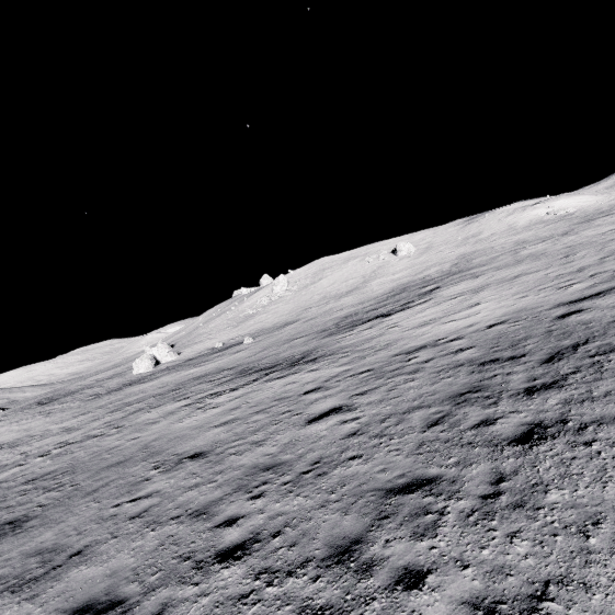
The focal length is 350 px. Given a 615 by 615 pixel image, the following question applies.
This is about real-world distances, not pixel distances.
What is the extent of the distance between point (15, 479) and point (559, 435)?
71.6 ft

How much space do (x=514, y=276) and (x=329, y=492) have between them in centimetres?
2276

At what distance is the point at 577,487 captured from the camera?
4971 mm

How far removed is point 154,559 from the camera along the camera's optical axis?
6864 mm

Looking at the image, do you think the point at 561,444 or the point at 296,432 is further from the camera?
the point at 296,432

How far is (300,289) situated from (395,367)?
49.5m

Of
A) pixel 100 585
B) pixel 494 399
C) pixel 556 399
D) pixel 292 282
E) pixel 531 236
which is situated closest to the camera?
pixel 100 585

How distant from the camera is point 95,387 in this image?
151 feet

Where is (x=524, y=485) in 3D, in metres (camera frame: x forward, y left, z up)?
(5.37, -3.40, -2.78)

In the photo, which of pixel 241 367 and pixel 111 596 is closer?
pixel 111 596

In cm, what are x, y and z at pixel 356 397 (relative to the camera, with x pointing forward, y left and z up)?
(1190, -170, -308)

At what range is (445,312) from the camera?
66.2 feet

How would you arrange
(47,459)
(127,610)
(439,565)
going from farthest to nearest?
(47,459) → (127,610) → (439,565)

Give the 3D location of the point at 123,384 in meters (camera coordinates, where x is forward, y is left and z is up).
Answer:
(41.46, 21.46, -9.02)

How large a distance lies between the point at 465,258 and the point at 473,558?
1720 inches

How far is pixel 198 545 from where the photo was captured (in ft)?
22.3

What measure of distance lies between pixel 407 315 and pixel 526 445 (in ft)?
57.3

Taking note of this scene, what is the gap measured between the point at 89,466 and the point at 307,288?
48.8 m

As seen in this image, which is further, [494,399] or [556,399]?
[494,399]

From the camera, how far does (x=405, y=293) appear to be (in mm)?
34503

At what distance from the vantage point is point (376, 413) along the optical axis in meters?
10.1

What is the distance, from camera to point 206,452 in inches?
461

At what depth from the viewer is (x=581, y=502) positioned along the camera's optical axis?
4693 mm
